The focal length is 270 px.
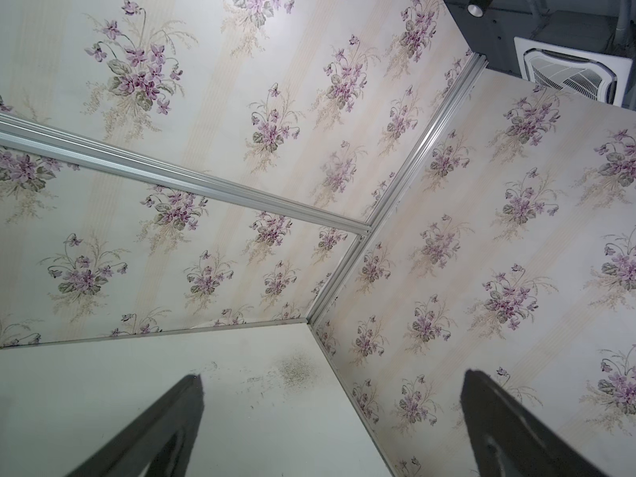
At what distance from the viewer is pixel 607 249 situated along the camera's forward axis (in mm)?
505

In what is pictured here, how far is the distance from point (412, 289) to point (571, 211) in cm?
41.2

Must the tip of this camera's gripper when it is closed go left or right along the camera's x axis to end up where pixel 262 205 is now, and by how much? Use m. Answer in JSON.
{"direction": "left", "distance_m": 0.124}

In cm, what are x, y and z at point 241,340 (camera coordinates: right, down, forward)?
(-21.2, 26.6, 76.8)

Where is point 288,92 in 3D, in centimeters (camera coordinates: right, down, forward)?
(-6.0, -28.3, 55.6)

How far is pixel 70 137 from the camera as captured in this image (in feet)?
1.262

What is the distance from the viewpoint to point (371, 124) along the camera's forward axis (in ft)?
2.266

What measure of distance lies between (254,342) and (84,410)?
36.6cm

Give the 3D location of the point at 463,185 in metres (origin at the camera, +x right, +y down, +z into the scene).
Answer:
(0.405, -0.137, 0.717)

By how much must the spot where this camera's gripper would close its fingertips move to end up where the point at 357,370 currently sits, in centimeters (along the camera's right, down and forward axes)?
(12.8, 35.9, 79.0)

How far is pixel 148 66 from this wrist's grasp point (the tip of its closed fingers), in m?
0.531

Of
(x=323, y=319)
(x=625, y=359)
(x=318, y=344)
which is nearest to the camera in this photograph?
(x=625, y=359)

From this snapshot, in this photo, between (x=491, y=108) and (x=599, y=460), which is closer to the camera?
(x=599, y=460)

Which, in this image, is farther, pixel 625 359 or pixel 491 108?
pixel 491 108

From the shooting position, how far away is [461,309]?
68.5cm

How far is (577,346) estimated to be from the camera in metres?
0.518

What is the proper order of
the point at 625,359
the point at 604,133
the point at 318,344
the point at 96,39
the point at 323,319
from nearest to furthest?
the point at 96,39, the point at 625,359, the point at 604,133, the point at 318,344, the point at 323,319

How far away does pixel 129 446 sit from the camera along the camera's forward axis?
67 millimetres

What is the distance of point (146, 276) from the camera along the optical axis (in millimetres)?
619

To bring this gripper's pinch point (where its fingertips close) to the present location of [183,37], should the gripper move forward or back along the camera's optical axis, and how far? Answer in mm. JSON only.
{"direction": "forward", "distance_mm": 341}

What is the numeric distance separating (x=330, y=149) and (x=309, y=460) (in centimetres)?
68.0

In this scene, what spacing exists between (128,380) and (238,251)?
0.326 m

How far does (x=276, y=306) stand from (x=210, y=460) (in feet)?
1.412

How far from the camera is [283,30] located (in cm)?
49.2

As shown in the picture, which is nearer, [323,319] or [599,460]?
[599,460]

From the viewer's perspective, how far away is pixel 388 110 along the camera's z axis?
692mm

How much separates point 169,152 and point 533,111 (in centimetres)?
82.4
